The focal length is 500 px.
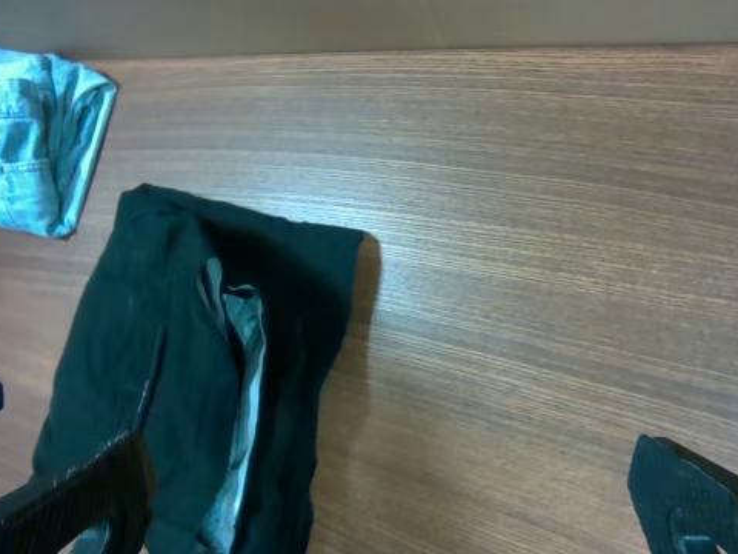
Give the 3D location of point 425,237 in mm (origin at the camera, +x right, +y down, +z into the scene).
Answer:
(44, -30, 381)

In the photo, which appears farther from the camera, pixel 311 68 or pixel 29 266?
pixel 29 266

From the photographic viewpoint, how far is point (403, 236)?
0.389 metres

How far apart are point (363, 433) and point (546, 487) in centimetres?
13.5

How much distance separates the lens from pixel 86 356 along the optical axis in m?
0.475

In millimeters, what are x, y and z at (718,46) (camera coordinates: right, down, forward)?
(231, -152, 311)

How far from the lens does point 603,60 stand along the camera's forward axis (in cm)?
34.3

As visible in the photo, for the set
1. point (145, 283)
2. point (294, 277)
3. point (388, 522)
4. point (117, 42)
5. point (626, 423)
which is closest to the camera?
point (626, 423)

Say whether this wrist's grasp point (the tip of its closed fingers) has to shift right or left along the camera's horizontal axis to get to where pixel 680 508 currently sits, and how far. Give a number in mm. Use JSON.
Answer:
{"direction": "right", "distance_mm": 44}

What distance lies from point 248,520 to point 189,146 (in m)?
0.349

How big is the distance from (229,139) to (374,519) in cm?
35.8

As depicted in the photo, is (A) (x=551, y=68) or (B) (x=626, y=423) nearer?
(B) (x=626, y=423)

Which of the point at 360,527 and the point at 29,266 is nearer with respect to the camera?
the point at 360,527

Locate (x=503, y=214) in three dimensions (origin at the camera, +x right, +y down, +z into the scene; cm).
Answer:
(9.8, -4.5, 35.7)

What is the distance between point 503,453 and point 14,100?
1.943ft

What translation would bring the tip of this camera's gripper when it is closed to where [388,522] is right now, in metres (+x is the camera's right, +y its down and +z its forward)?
(0.008, 0.142, 0.263)

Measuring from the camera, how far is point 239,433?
37.5 cm

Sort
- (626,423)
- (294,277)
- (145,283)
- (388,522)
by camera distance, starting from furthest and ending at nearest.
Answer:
(145,283) → (294,277) → (388,522) → (626,423)

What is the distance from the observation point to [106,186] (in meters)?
0.553

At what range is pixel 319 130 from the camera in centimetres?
44.1

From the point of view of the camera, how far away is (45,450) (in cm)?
50.6

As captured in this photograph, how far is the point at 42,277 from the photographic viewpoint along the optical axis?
57.4 centimetres

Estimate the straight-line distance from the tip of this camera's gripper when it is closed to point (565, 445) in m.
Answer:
0.262

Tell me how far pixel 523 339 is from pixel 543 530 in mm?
122

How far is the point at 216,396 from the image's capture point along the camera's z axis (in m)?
0.388

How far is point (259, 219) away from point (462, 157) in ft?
0.598

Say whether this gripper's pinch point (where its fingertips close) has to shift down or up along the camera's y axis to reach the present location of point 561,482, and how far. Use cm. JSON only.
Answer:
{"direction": "down", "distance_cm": 9.7}
